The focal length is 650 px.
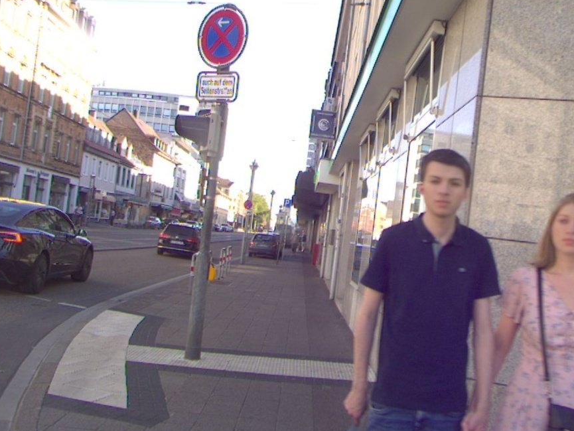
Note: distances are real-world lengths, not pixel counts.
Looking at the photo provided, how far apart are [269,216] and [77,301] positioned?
118 feet

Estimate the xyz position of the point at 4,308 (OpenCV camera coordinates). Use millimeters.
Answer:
(-3962, 1279, 9825)

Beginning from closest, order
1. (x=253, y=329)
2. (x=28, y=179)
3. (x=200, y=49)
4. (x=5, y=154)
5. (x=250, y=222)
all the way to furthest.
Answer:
(x=200, y=49) → (x=253, y=329) → (x=250, y=222) → (x=5, y=154) → (x=28, y=179)

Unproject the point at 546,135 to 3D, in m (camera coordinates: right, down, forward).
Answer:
(1.60, -0.47, 3.88)

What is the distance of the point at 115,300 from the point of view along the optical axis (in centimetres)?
1227

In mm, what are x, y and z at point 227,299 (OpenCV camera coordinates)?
(-1246, 1761, 14320)

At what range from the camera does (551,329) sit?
2.14 metres

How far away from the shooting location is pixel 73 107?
6374 cm

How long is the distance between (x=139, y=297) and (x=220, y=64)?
6.99m

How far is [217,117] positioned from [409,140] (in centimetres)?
199

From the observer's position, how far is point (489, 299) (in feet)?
7.59

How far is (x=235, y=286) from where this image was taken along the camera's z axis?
1832 centimetres

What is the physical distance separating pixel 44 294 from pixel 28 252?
1.47m

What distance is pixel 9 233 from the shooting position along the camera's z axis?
33.6 ft

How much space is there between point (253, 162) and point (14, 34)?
29046 millimetres

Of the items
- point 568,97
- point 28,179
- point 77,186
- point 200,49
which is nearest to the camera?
point 568,97

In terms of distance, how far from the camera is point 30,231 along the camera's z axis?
10850mm

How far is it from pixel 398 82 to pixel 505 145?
3683mm

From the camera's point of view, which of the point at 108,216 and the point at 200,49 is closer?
the point at 200,49

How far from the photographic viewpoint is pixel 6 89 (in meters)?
50.2

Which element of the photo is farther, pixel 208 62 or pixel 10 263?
pixel 10 263

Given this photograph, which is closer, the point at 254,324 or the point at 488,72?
the point at 488,72

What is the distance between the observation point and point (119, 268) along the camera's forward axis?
771 inches
